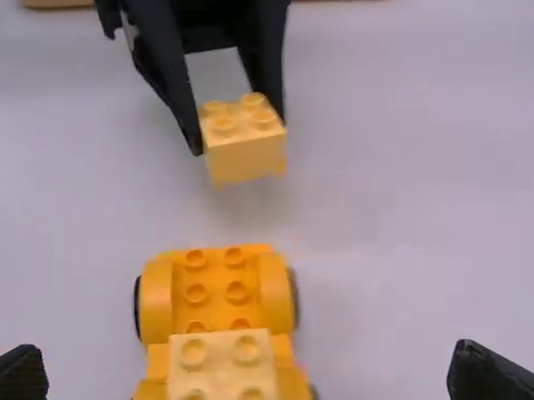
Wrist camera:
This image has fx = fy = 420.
How far do you have to raise or lower the gripper, in its own frame, to point straight at the studded yellow block at pixel [243, 131] (meters)? Reply in plain English.
That's 0.03 meters up, gripper frame.
How far forward along the approach axis does the studded yellow block at pixel [243, 131] sit relative to the gripper's fingertips (meters)? Reply in plain English.
Approx. 0.09 meters.
